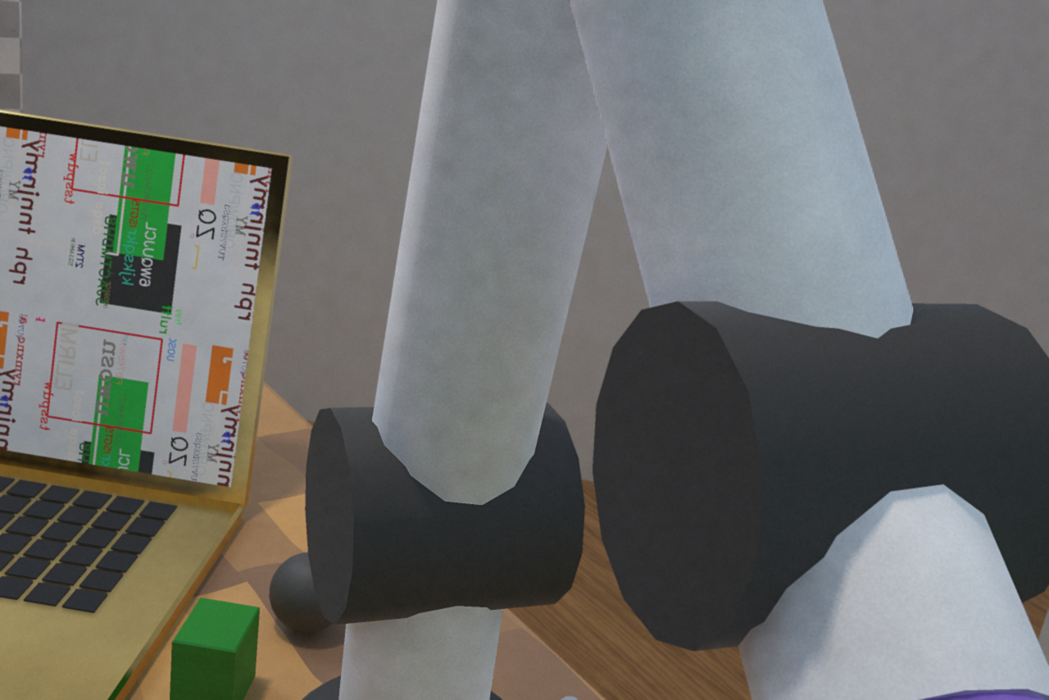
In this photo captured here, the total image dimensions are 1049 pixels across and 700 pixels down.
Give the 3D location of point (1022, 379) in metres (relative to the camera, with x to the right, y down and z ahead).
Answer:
(0.112, 0.007, 0.271)

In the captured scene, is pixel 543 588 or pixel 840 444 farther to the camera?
pixel 543 588

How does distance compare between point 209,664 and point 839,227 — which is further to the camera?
point 209,664

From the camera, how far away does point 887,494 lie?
250 mm

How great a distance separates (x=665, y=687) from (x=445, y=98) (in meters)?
1.918

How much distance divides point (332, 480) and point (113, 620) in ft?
0.685

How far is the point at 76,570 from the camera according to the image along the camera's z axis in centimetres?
60.7

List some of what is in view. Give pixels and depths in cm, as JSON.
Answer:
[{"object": "block", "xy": [215, 652], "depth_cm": 52.2}]

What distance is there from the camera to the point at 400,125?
2682mm

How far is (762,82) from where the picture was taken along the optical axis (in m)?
0.273

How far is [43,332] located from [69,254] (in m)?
0.048

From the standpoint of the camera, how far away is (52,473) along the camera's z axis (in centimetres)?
69.9

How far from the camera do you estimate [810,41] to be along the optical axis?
0.923ft

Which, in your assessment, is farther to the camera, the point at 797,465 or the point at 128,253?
the point at 128,253

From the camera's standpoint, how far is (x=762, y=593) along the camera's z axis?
24.7 cm

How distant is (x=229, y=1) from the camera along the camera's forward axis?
2.671 meters

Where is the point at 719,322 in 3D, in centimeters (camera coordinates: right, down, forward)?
(4.2, -0.6, 25.8)

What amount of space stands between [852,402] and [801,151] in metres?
0.060
